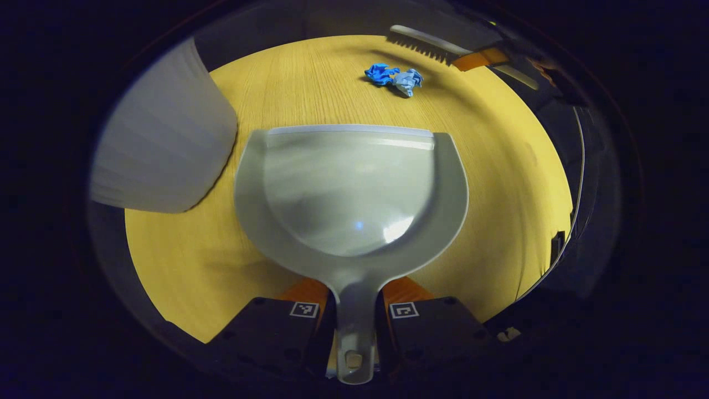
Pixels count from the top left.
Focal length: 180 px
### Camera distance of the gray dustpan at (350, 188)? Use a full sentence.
Looking through the camera, the gray dustpan at (350, 188) is about 136 mm away.

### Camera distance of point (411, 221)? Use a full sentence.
Looking through the camera, point (411, 221) is about 134 mm away.

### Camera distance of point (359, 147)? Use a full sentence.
Looking through the camera, point (359, 147) is about 137 mm away.

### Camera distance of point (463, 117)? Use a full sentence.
Looking through the camera, point (463, 117) is about 161 mm away.

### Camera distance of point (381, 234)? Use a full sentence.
Looking through the camera, point (381, 234) is about 132 mm away.

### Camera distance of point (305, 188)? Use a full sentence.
Looking through the camera, point (305, 188) is about 134 mm away.

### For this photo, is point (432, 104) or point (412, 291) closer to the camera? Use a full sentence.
Of point (432, 104) and point (412, 291), the lower depth value goes to point (412, 291).

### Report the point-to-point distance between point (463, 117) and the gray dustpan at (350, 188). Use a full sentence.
The distance from point (463, 117) to the gray dustpan at (350, 188) is 174 mm.

